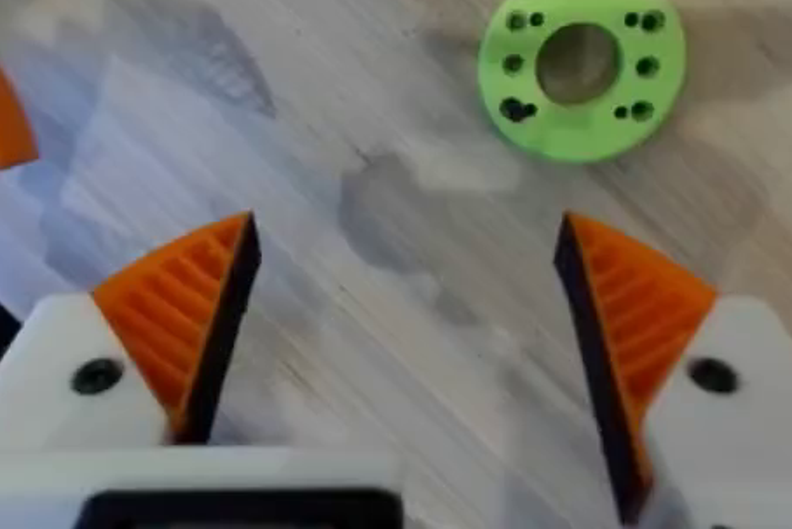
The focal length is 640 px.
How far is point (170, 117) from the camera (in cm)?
34.9
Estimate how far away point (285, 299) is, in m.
0.36
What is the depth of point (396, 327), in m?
0.35
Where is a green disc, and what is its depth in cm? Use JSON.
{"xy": [583, 130], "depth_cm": 28.9}
